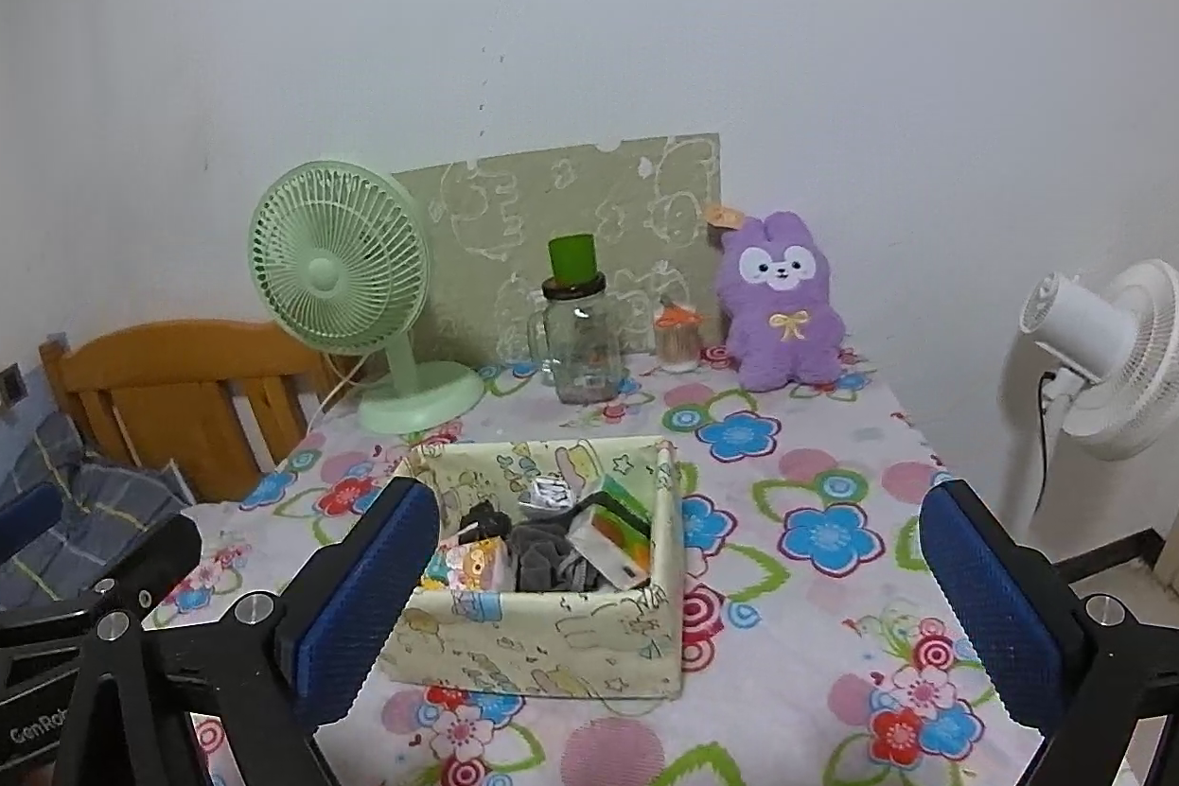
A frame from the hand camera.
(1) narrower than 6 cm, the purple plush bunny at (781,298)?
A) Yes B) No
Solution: B) No
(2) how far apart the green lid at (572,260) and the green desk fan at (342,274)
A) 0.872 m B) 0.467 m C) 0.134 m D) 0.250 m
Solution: D) 0.250 m
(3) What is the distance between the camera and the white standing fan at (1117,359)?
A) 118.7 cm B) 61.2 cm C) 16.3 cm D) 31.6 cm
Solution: B) 61.2 cm
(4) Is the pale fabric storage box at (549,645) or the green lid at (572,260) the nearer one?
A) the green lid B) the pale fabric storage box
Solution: B) the pale fabric storage box
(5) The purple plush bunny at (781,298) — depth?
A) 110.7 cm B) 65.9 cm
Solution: B) 65.9 cm
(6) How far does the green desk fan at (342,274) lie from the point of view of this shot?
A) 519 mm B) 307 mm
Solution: A) 519 mm
